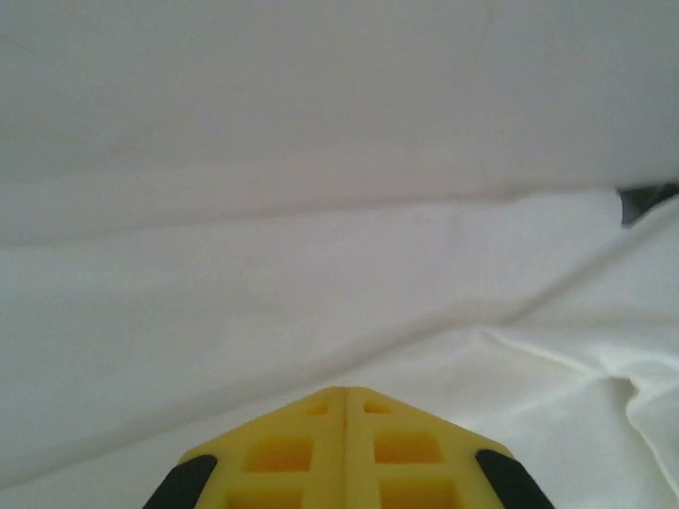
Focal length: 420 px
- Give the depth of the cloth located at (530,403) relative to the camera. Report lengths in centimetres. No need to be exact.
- Its depth is about 20 cm.
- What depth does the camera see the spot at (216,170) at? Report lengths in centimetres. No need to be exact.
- Approximately 16 cm.
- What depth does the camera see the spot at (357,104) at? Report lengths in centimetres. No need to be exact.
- Depth: 18 cm.
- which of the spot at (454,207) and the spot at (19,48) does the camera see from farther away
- It would be the spot at (454,207).
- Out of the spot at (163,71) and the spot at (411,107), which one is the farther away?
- That would be the spot at (411,107).
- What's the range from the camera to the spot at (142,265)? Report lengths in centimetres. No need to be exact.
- Close to 15 cm.
